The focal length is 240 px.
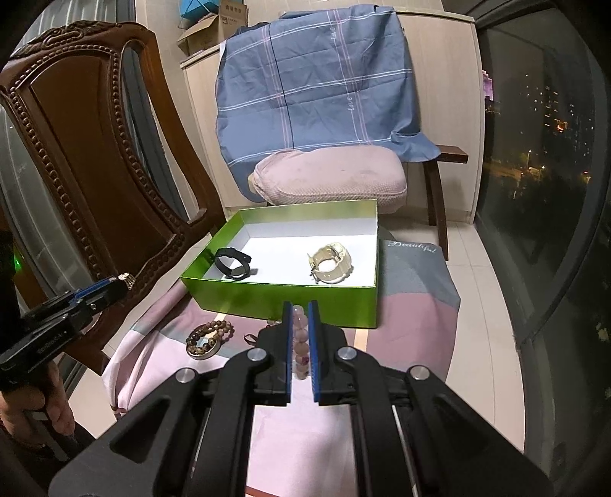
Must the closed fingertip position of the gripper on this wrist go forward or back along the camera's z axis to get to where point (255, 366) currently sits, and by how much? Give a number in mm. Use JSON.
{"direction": "back", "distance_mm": 62}

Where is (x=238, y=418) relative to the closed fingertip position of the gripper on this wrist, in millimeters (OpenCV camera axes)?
(-16, 5, -84)

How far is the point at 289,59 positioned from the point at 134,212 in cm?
96.4

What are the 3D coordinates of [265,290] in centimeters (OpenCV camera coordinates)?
(-4.3, 4.9, 27.1)

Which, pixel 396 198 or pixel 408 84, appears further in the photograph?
pixel 408 84

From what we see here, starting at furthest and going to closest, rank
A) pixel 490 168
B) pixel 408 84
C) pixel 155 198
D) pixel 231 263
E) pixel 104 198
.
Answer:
pixel 490 168
pixel 408 84
pixel 231 263
pixel 155 198
pixel 104 198

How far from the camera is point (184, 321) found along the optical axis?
334mm

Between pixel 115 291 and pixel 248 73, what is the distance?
115.6 centimetres

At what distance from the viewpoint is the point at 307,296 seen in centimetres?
25.8

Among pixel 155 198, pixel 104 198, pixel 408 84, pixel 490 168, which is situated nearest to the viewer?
pixel 104 198

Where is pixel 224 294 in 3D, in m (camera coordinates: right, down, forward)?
(-0.105, 0.062, 0.303)

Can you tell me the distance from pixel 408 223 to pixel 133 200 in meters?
1.214

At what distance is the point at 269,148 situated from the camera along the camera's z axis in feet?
3.248

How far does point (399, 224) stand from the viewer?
46.52 inches

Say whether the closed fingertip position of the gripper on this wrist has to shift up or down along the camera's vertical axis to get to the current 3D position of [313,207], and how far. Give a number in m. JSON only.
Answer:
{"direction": "up", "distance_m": 0.110}

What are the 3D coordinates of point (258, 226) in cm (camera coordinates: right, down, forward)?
(-8.9, -4.5, 47.4)

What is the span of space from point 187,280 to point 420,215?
117.2cm

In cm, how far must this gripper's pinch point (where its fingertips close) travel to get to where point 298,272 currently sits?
25.2

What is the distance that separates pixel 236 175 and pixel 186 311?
0.815 meters

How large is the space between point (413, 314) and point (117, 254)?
0.424 m

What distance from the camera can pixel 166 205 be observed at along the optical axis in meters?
0.355

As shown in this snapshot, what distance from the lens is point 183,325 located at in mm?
327

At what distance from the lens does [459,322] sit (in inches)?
25.64

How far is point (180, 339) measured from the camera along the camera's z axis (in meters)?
0.305

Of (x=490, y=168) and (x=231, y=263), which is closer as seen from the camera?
(x=231, y=263)

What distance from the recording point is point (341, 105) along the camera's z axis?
888 mm

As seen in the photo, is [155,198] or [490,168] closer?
[155,198]
